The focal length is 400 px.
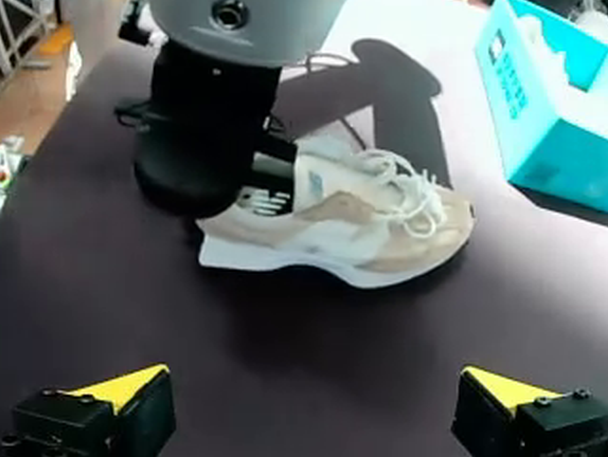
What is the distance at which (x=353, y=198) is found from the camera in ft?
1.099

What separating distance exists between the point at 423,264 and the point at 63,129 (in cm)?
48.7

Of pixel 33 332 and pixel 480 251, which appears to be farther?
pixel 480 251

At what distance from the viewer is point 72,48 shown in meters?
0.908

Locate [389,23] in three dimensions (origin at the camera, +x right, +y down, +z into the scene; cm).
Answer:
(16.4, -39.9, 69.3)

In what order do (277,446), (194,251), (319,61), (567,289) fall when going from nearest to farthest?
(277,446), (194,251), (567,289), (319,61)

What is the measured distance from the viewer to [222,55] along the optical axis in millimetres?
157

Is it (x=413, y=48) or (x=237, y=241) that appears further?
(x=413, y=48)

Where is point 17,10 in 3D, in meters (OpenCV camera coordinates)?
(-1.505, -1.133, 1.449)

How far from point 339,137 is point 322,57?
17.9 cm

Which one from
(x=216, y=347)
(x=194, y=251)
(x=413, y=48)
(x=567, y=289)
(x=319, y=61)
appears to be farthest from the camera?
(x=413, y=48)

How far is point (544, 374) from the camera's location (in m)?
0.374

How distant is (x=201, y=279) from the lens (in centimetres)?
38.7

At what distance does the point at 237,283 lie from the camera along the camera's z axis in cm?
39.0

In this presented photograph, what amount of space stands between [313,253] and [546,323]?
30.2 centimetres

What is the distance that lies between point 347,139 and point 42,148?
0.412 meters

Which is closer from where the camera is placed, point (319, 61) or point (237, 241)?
point (237, 241)

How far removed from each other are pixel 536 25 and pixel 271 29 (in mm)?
656

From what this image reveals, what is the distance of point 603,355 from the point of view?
39.1 centimetres

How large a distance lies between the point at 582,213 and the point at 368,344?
1.363 ft

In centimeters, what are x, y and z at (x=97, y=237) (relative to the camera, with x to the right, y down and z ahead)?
(-22.5, 1.0, 39.3)

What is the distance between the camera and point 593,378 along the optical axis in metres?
0.375

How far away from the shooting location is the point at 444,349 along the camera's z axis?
14.94 inches
